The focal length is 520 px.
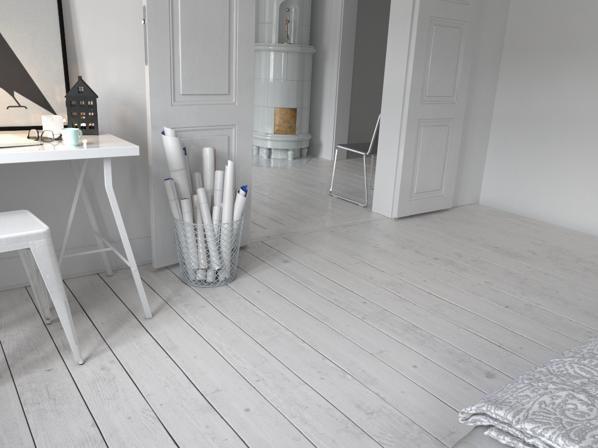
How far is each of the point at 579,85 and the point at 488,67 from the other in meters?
0.72

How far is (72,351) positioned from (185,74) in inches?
56.6

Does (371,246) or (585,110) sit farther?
(585,110)

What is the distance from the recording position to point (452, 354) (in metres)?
2.13

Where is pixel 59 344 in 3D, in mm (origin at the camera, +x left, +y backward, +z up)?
(958, -2069, -489)

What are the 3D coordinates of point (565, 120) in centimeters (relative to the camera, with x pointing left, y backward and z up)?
(-205, -399, 78)

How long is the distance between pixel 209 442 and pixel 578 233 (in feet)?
11.1

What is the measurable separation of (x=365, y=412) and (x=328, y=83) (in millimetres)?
5130

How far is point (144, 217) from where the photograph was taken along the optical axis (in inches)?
112

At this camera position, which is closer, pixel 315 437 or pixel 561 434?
pixel 561 434

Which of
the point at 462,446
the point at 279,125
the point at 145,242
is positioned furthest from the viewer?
the point at 279,125

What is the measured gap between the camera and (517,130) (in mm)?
4316

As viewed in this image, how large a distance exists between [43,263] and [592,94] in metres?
3.80

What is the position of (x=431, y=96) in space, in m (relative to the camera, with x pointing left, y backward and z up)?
(-1.00, -3.88, 0.94)

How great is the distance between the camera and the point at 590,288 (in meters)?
2.88

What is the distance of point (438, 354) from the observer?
2128 mm

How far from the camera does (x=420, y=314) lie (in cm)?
248

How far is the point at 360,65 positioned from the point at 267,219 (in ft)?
14.1

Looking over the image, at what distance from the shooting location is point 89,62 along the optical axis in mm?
2482

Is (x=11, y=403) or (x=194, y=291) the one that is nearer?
(x=11, y=403)

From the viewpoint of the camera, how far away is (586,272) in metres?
3.12

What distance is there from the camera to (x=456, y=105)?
13.3 ft

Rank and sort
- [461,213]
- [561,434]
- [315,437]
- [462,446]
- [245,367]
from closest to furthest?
[561,434] < [462,446] < [315,437] < [245,367] < [461,213]
